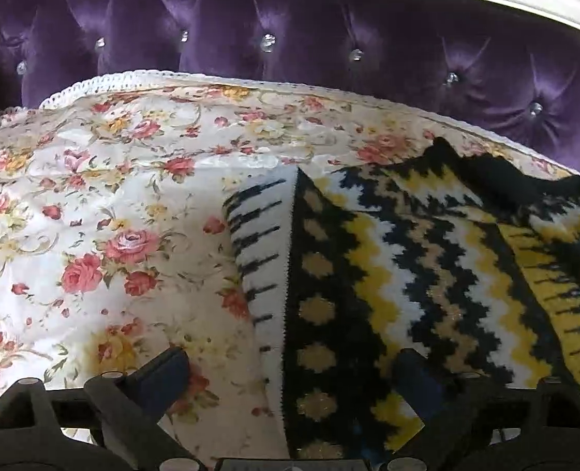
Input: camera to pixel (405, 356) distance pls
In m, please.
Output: 0.12 m.
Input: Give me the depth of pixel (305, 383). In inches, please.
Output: 5 in.
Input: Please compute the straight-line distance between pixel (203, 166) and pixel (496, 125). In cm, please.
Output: 28 cm.
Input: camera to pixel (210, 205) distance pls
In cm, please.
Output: 21 cm.
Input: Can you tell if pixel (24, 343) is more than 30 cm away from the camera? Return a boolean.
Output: False
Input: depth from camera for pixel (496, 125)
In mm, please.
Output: 331 mm.
